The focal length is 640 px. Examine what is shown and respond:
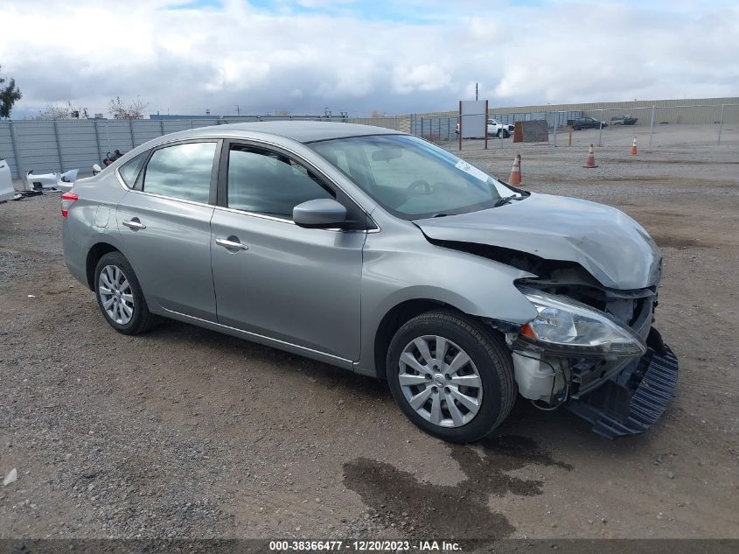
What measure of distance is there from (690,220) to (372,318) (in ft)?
27.8

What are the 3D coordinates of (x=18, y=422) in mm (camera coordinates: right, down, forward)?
(-2179, 902, 3996)

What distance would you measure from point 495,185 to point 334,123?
130cm

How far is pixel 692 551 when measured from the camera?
9.00 feet

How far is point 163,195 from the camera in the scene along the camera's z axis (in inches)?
192

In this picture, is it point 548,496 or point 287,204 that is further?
point 287,204

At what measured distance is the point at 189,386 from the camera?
14.8ft

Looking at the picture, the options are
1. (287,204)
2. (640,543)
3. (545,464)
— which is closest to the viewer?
(640,543)

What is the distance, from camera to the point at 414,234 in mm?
3668

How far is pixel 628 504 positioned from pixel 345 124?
10.6ft

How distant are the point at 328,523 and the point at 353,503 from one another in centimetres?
19

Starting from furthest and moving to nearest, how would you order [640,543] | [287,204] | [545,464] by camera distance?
[287,204] → [545,464] → [640,543]

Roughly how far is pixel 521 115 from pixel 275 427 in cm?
6242

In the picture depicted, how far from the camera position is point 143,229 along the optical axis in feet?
16.1

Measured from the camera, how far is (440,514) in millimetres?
3051

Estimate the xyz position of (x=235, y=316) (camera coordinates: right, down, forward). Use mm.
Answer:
(-927, 273, 4457)

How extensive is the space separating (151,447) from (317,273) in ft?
4.56

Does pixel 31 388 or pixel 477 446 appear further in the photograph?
pixel 31 388

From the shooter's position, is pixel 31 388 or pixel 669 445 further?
pixel 31 388

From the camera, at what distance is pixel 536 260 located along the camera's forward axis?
3525 mm

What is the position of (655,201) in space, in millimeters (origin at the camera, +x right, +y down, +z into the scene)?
(5597, -1472, 12586)

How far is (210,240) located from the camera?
4449 mm

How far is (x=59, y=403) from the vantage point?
427cm
